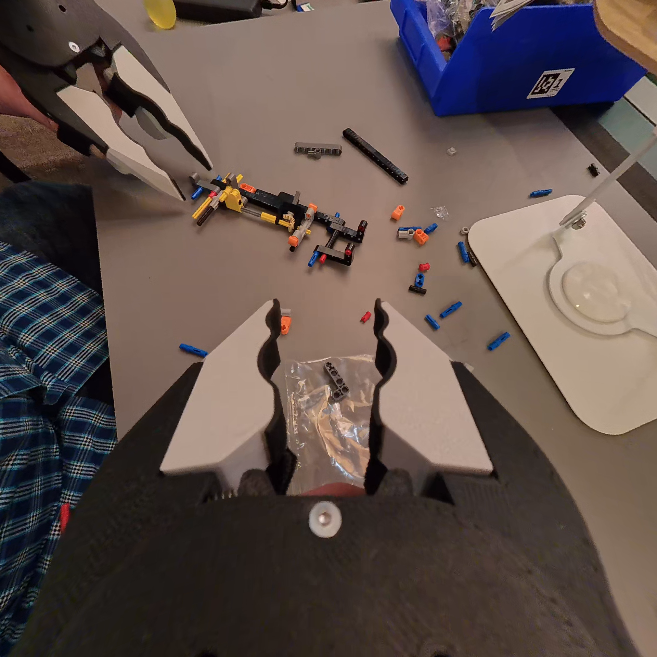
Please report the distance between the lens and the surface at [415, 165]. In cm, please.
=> 33
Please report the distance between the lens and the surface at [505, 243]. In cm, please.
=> 29
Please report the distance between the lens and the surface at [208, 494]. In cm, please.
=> 6
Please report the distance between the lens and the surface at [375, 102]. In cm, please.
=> 36
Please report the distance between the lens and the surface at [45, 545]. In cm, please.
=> 20
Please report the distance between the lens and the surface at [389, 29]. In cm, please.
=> 42
